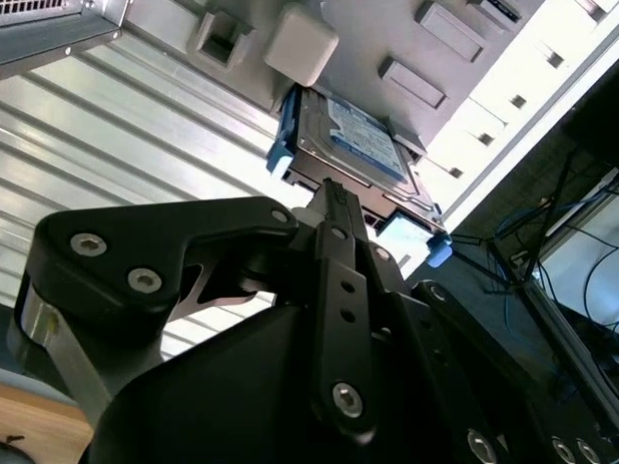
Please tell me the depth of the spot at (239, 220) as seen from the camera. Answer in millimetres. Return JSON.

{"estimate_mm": 106}

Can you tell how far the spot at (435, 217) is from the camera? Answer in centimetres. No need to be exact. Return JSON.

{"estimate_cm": 23}

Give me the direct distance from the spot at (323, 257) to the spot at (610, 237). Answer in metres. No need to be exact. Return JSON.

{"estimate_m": 1.47}

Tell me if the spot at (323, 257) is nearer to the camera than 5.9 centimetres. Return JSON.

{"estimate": false}

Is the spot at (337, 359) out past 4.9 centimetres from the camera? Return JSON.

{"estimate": true}

